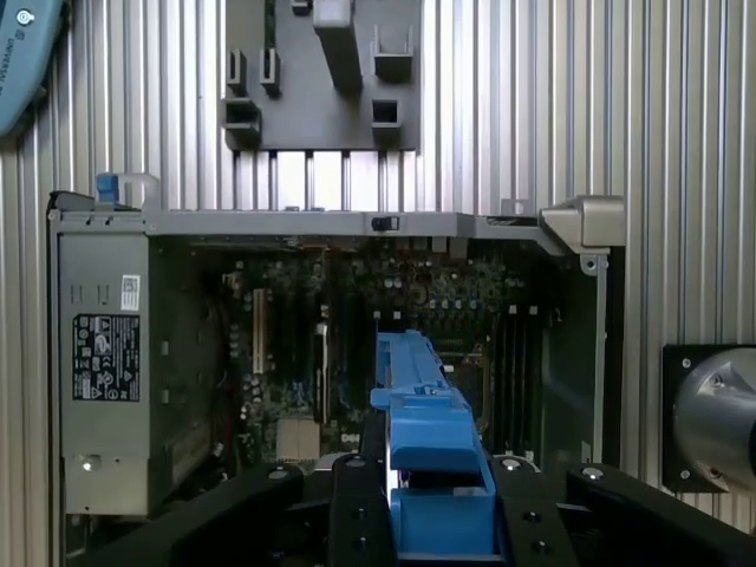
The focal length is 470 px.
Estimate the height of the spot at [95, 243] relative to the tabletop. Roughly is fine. 17 cm
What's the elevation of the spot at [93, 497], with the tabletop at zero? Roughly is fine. 17 cm
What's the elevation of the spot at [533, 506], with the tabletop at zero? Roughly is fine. 41 cm
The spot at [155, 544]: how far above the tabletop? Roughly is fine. 42 cm
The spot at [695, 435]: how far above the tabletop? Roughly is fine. 3 cm
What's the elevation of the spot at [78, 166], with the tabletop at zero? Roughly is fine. 0 cm
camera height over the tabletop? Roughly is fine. 50 cm
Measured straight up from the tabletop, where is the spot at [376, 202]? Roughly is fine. 0 cm
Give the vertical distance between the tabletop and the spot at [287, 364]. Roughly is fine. 2 cm
